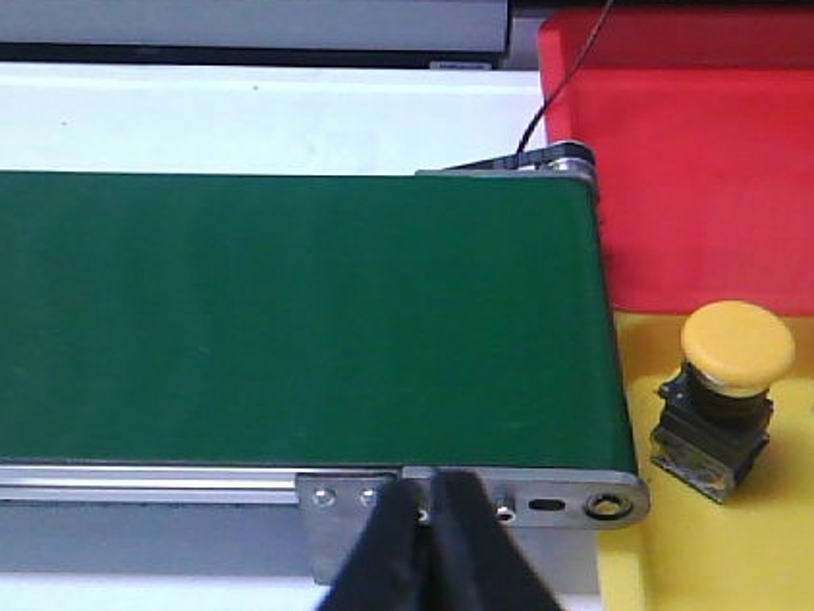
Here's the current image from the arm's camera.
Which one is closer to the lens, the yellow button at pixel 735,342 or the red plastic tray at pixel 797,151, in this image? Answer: the yellow button
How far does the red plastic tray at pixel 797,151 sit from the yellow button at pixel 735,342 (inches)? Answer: 9.7 in
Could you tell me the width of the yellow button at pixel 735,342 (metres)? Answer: 0.036 m
